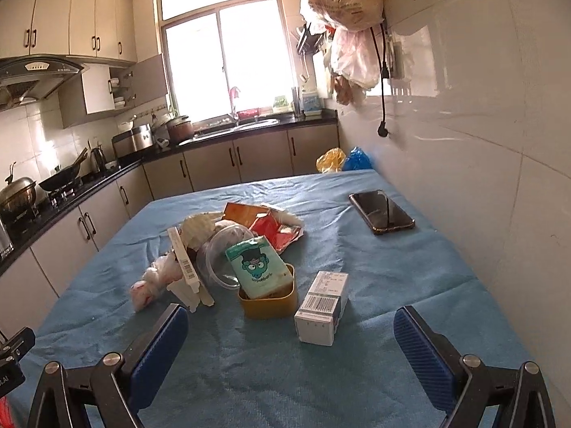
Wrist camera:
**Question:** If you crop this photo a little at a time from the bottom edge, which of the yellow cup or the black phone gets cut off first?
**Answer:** the yellow cup

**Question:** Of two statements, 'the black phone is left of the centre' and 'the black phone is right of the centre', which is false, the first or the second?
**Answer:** the first

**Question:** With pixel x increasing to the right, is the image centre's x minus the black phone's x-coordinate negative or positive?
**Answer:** negative

